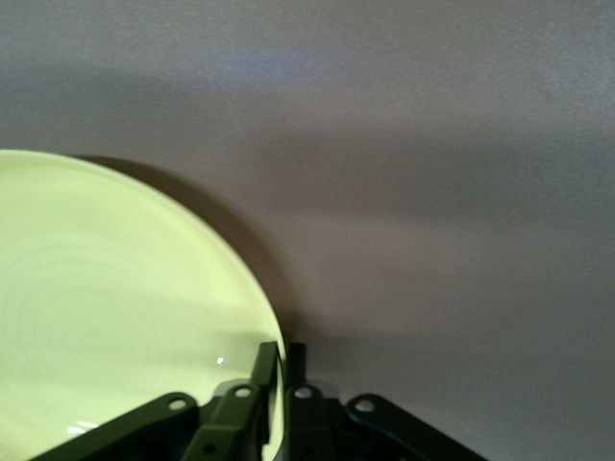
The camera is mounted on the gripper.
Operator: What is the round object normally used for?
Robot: Serving food
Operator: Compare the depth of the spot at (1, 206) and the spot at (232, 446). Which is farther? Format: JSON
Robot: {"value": "spot at (1, 206)"}
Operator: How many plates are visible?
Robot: One
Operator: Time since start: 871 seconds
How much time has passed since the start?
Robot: 871 seconds have passed since the start.
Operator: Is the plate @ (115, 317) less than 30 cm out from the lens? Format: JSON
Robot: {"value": true}
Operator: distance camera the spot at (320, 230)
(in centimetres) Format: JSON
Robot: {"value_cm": 14.4}
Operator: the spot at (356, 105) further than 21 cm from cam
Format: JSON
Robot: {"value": false}
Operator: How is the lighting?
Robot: The lighting is rather dim and uneven, with soft shadows on the grey surface.
